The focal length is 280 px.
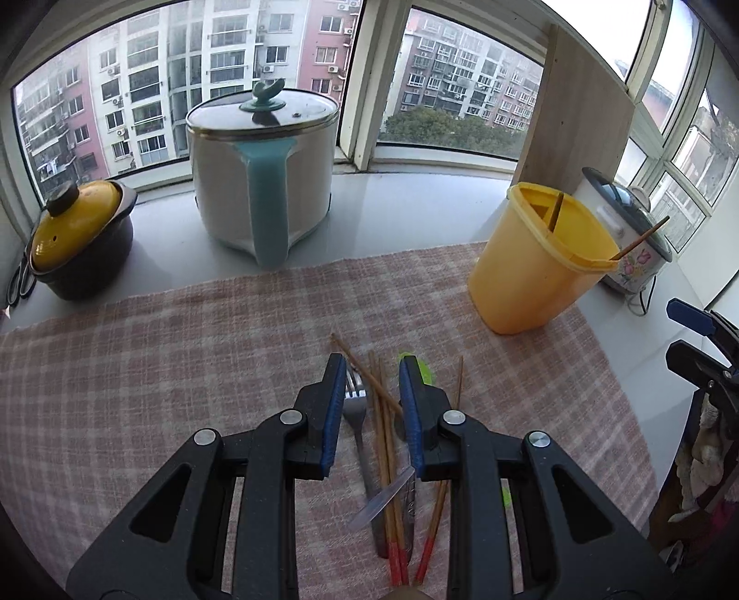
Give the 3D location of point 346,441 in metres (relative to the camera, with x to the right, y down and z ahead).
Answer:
(-0.020, 0.122, 0.207)

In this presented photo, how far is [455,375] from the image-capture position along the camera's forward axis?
263 mm

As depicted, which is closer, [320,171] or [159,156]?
[320,171]

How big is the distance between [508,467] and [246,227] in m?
0.28

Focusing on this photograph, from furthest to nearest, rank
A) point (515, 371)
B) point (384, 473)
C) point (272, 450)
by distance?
point (515, 371), point (384, 473), point (272, 450)

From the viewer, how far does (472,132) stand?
0.54m

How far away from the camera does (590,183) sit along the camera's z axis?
1.268ft

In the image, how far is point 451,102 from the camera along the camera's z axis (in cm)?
46.5

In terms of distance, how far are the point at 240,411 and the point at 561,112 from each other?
0.71 m

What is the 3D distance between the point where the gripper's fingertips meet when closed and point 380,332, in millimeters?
148

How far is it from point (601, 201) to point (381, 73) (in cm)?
42.7

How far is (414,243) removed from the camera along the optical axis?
14.67 inches

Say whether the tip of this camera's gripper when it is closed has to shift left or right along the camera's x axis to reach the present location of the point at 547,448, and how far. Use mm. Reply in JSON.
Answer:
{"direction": "right", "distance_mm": 49}

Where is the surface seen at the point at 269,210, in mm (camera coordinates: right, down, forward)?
(-82, -66, 213)

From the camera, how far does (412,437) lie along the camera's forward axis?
2.97 inches

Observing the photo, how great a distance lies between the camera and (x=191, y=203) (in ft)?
1.14

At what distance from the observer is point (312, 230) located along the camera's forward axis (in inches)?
13.07

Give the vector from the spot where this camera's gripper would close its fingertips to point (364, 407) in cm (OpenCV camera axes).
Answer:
(-0.5, 6.1, 9.2)

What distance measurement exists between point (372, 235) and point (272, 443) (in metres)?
0.32

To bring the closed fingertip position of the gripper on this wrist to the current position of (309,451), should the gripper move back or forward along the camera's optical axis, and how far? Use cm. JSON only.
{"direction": "back", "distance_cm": 6.1}

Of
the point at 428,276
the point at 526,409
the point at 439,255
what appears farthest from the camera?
the point at 439,255

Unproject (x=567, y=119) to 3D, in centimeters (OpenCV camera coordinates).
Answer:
(42.3, -36.9, 41.7)

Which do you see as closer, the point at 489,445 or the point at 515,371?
the point at 489,445

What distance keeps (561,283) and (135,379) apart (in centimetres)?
40.3

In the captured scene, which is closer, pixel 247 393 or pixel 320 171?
pixel 247 393

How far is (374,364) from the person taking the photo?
0.830 feet

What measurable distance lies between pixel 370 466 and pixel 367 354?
0.339 ft
